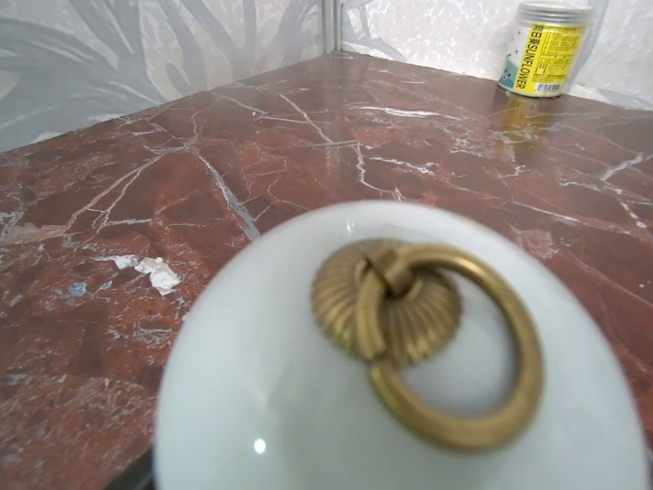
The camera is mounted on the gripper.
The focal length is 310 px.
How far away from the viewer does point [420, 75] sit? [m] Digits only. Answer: 0.433
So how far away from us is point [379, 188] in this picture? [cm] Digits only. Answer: 22.5
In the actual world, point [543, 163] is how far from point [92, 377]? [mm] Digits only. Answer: 321
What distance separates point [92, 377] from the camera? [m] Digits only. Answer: 0.136
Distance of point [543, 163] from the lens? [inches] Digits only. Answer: 9.6
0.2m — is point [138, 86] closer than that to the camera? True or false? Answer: False.
